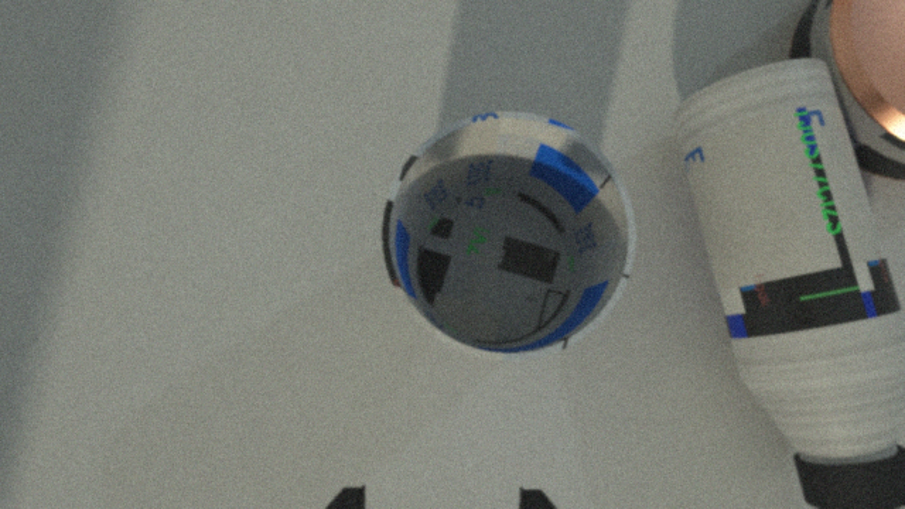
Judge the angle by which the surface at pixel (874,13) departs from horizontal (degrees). 0
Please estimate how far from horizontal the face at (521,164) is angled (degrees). 87
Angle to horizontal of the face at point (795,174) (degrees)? 13
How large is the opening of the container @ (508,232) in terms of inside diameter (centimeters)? 5.9
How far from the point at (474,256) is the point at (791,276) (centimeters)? 10.0
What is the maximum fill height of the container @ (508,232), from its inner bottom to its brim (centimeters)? 6.8
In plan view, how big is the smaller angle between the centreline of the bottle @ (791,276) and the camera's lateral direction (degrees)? 79
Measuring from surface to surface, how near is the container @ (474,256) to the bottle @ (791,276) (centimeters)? 3.9
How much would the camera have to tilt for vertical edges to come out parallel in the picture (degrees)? 81
